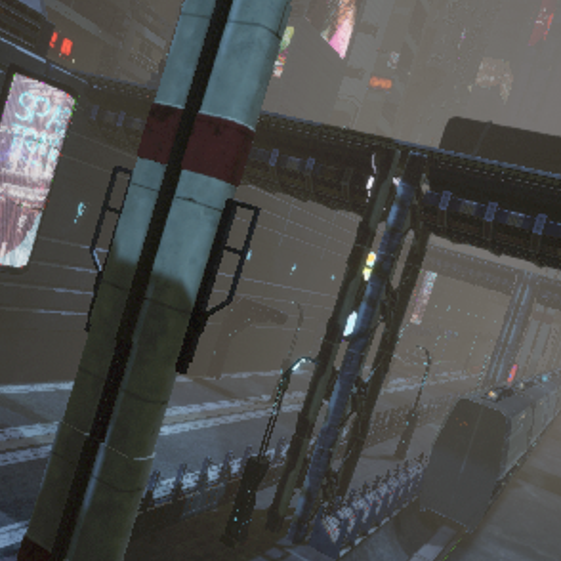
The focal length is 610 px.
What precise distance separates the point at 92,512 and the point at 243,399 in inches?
813

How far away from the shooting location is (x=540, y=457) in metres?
44.7

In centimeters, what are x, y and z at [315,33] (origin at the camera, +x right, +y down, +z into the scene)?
(344, -2167, 5463)

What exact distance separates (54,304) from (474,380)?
57.0m

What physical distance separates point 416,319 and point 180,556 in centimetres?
5250

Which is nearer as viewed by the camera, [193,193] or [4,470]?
[193,193]

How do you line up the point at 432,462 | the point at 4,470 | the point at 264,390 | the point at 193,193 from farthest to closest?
the point at 264,390 → the point at 432,462 → the point at 4,470 → the point at 193,193

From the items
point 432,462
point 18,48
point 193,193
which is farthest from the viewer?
point 432,462

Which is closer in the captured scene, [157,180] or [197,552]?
[157,180]

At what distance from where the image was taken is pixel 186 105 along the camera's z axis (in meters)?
11.8

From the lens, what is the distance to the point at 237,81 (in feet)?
37.7

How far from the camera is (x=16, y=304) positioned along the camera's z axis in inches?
949

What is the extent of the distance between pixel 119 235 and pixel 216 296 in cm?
2189

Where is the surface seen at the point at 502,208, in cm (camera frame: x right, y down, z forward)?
(607, -192, 1599)

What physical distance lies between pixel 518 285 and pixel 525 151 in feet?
81.0

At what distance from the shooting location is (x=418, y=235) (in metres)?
19.0

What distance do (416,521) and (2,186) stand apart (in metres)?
19.9

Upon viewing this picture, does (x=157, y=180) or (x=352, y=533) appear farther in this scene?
(x=352, y=533)

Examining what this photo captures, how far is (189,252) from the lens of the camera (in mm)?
11609

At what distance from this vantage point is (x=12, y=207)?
23.1 m

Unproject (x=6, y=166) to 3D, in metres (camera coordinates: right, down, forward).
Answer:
(-9.22, -3.85, 22.51)

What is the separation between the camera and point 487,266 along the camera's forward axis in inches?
1758

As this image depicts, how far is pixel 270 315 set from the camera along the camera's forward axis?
3399 cm
